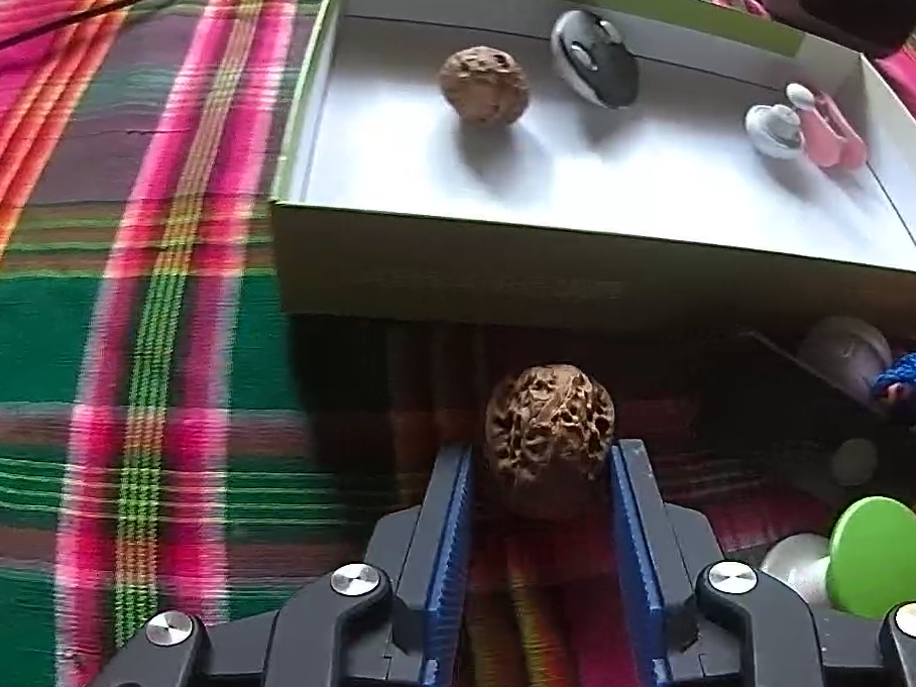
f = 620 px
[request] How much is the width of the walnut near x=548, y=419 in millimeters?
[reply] 24mm
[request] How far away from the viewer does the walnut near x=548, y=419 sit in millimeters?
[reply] 112mm
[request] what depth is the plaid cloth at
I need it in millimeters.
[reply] 106mm
